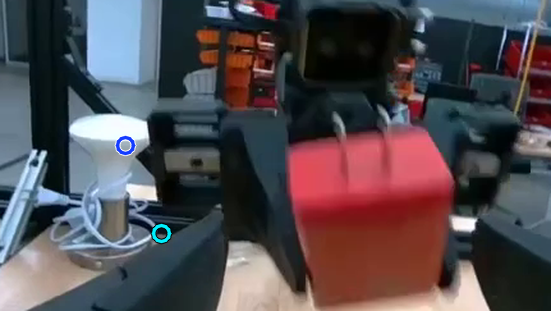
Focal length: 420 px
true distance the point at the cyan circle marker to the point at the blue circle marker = 176 mm
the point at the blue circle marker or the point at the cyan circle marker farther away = the point at the cyan circle marker
